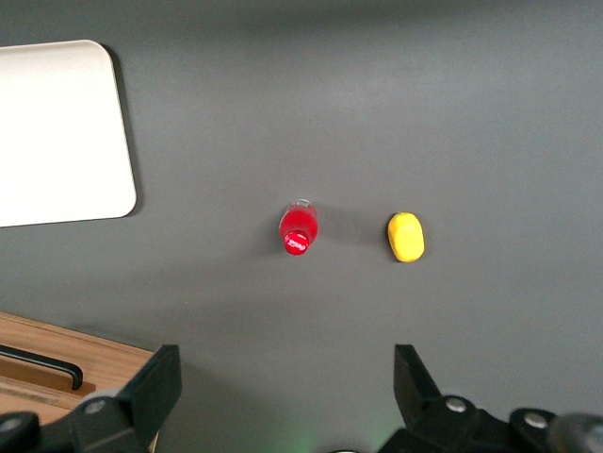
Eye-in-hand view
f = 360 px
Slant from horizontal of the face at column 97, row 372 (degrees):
87°
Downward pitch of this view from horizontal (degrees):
79°
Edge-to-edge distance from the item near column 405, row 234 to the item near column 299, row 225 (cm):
11.8 centimetres
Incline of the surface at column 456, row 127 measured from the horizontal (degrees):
0°
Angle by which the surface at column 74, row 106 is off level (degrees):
0°
